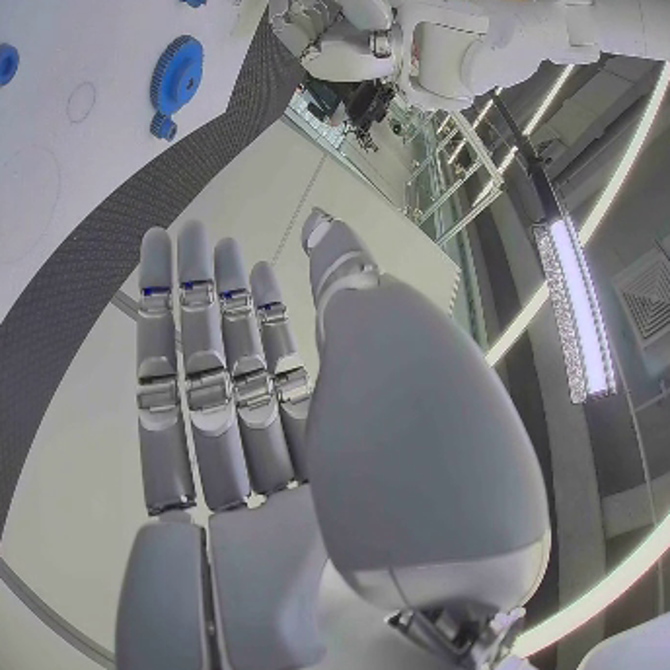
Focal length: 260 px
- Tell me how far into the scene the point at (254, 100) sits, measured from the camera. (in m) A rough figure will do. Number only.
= 0.40
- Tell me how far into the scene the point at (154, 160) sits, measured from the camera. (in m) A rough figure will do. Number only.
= 0.24
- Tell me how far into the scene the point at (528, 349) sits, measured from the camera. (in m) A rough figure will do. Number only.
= 2.14
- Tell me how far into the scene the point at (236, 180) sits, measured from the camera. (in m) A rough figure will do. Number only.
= 1.14
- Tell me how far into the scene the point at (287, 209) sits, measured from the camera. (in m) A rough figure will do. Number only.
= 1.28
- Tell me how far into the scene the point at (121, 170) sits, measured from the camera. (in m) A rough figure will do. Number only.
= 0.18
